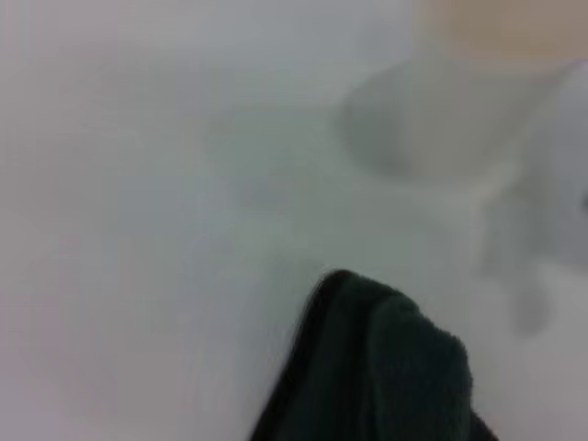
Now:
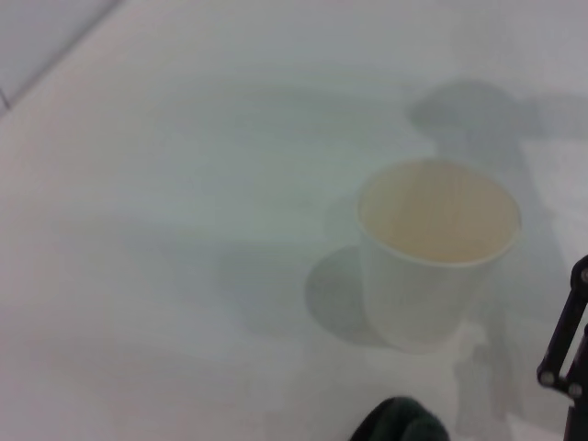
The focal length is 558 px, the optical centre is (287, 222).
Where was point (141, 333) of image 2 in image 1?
[166, 157]
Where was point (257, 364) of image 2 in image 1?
[297, 191]
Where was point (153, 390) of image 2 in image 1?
[185, 216]
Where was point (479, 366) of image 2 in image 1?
[545, 193]
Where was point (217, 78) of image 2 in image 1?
out of view
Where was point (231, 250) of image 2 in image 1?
[262, 69]
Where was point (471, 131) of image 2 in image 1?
out of view
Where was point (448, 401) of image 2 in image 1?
[510, 229]
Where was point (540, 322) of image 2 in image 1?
out of view
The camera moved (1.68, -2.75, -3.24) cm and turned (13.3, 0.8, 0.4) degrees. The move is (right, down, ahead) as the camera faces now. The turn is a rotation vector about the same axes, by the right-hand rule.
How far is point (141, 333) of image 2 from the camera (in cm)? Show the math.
In image 1: (166, 157)
Lens distortion: small
With the camera's turn undone = (166, 157) rotated by (-13.3, -0.8, -0.4) degrees = (158, 288)
Parallax in y = 288 − 333 = -45 px
Pixels from centre = 288 − 222 = 66 px
Depth = (focal length × move down − pixels from centre × move ahead) ÷ parallax = (558 × (-2.75) − 66 × (-3.24)) ÷ (-45) = (-1534.5 − (-213.84)) ÷ (-45) = -1320.66 ÷ (-45) = 29.3 cm
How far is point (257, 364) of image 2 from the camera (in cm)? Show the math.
In image 1: (297, 191)
Lens distortion: small
With the camera's turn undone = (297, 191) rotated by (-13.3, -0.8, -0.4) degrees = (289, 322)
Parallax in y = 322 − 364 = -42 px
Pixels from centre = 322 − 222 = 100 px
Depth = (focal length × move down − pixels from centre × move ahead) ÷ parallax = (558 × (-2.75) − 100 × (-3.24)) ÷ (-42) = (-1534.5 − (-324)) ÷ (-42) = -1210.5 ÷ (-42) = 28.8 cm
